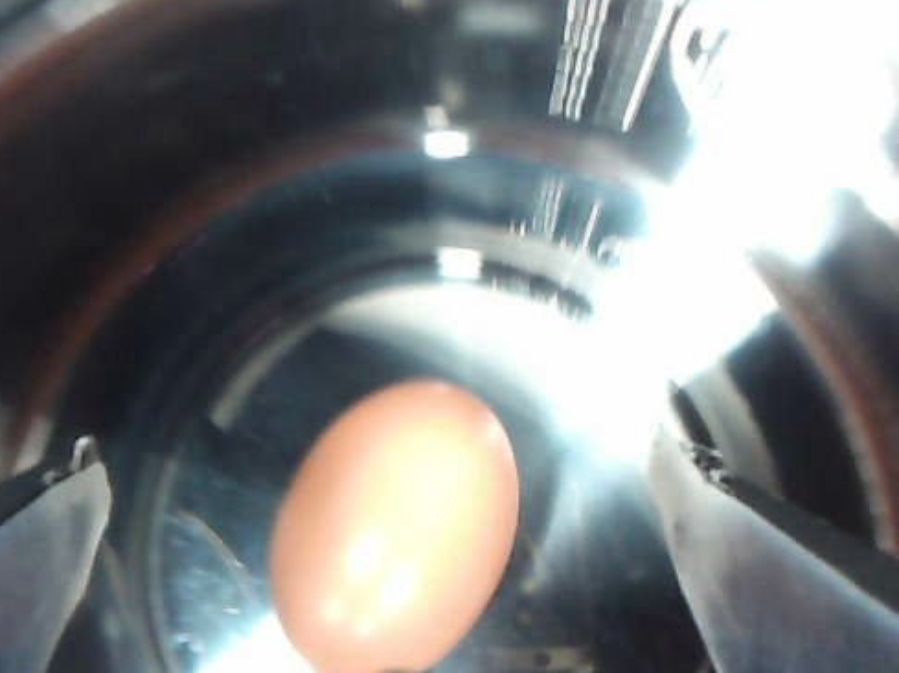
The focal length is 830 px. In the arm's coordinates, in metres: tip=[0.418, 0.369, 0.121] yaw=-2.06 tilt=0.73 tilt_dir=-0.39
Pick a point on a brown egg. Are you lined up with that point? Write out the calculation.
Brown egg: at (396, 526)
Spot straight below the gripper: (387, 471)
Offset right in the image ~ 0.002 m
Offset up in the image ~ -0.009 m
Image right, in the arm's axes = (cos(yaw), sin(yaw)) = (cos(-2.06), sin(-2.06)) = (-0.470, -0.883)
Image up, in the arm's axes = (-sin(yaw), cos(yaw)) = (0.883, -0.470)
Move = offset right * image right + offset up * image up = 0.002 * (-0.470, -0.883) + (-0.009) * (0.883, -0.470) = (-0.009, 0.002) m
Goal = tip + move = (0.418, 0.369) + (-0.009, 0.002) = (0.409, 0.371) m
Distance to move = sqrt((-0.009)**2 + 0.002**2) = 0.009 m
Lined up (within 0.02 m)? 0.009 < 0.02, so yes
